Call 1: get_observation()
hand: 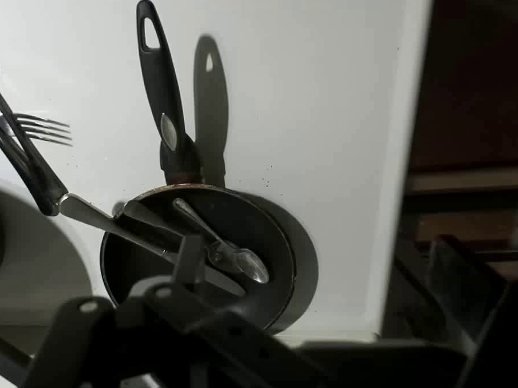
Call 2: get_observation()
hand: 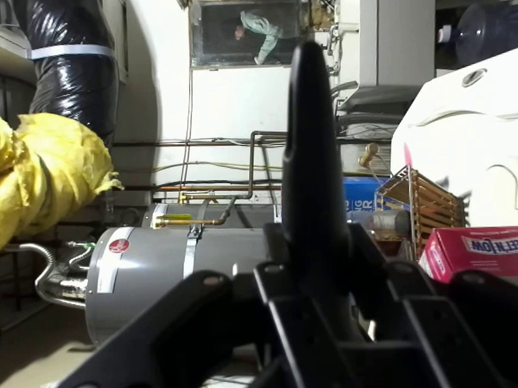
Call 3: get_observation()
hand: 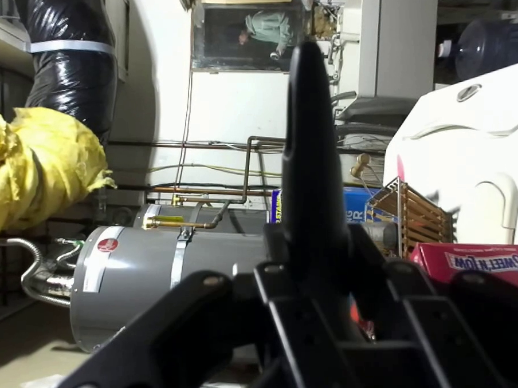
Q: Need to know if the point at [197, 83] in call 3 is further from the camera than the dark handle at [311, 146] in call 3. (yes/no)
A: Yes.
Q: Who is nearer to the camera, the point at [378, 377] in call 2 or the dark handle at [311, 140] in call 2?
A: The point at [378, 377] in call 2.
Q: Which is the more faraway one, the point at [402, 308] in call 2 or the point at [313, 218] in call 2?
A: The point at [313, 218] in call 2.
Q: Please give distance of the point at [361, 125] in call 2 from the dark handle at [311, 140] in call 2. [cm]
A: Roughly 230.1 centimetres.
